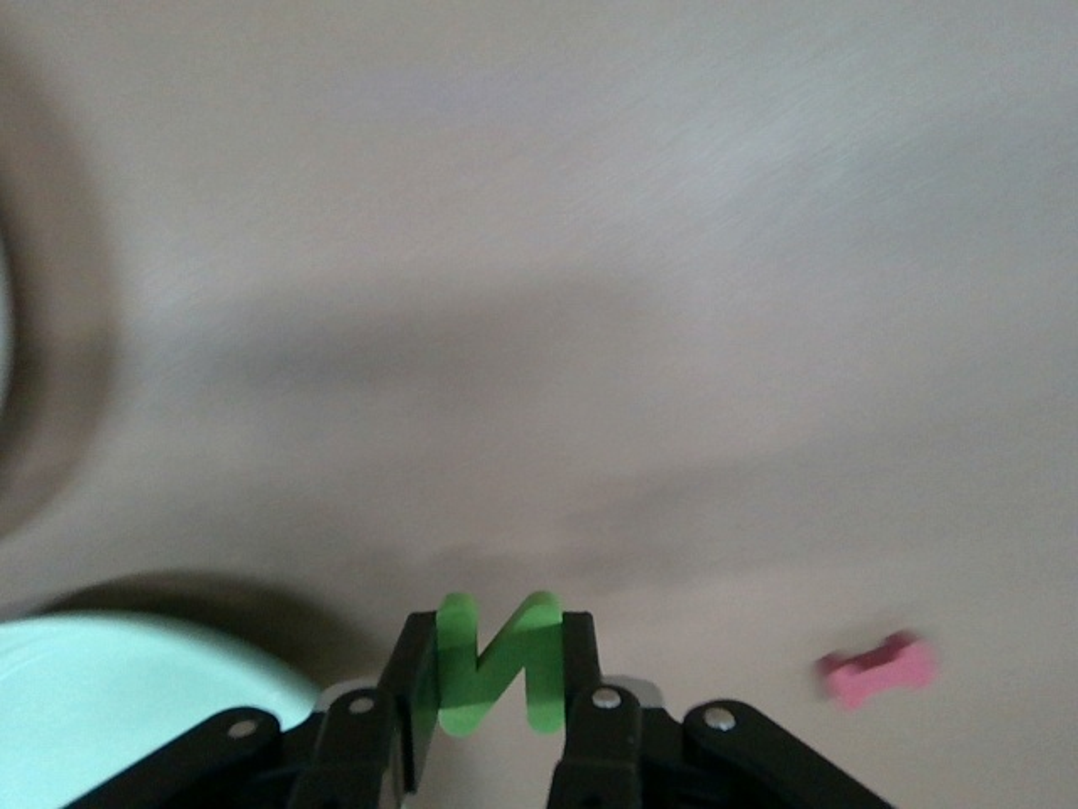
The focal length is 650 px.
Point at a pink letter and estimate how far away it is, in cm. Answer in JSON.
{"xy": [876, 671], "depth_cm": 21.4}
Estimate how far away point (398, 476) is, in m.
0.209
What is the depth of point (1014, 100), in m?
0.182
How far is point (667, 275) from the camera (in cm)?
19.4
